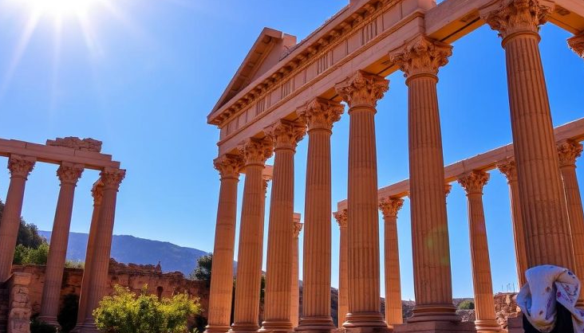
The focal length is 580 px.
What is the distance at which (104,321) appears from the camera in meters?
26.3

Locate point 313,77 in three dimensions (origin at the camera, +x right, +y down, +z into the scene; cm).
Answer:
(105, -420, 2707)

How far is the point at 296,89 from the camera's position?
28433 millimetres

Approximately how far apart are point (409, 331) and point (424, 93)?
830cm

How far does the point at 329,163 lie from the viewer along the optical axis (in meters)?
26.1

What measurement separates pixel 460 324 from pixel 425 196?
432 cm

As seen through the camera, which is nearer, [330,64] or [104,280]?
[330,64]

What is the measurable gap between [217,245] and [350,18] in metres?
15.4

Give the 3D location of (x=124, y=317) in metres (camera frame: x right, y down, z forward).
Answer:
(-7.08, 6.43, 25.24)

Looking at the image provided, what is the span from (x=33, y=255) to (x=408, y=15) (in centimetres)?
5727

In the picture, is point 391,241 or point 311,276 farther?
point 391,241

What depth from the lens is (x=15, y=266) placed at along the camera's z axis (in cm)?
4959

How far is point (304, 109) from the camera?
27.2 meters

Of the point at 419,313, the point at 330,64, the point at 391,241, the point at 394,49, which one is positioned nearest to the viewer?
the point at 419,313

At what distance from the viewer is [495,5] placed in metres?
18.7

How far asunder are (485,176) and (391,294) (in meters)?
8.92

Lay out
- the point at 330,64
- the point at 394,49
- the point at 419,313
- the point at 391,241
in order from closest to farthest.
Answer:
the point at 419,313
the point at 394,49
the point at 330,64
the point at 391,241

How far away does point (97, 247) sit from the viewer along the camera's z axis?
42.6 metres

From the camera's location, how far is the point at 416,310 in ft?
61.7

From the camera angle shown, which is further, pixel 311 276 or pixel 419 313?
pixel 311 276

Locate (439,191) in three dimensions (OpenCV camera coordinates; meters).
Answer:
(5.07, 0.86, 19.59)

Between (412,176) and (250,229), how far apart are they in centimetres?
1283

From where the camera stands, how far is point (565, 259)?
15509mm
